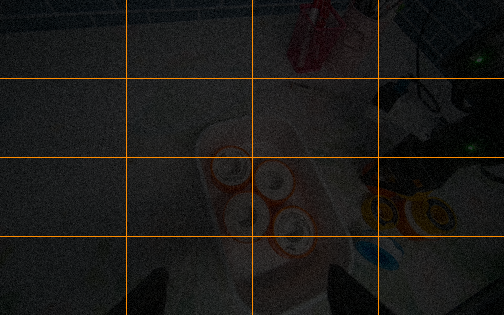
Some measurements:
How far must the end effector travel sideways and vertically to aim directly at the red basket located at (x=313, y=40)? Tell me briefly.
You'd go 0.14 meters right and 0.14 meters up.
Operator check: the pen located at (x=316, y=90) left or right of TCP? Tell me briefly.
That's right.
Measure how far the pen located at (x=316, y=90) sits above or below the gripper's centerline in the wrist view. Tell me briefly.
You need 0.05 meters up.
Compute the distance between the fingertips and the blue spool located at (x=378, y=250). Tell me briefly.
It measures 0.25 meters.
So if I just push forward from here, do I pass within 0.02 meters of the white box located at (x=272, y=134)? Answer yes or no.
no
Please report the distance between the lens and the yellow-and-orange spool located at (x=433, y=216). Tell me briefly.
It's about 0.30 meters away.
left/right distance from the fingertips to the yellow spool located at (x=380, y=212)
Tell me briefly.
About 0.24 meters right.
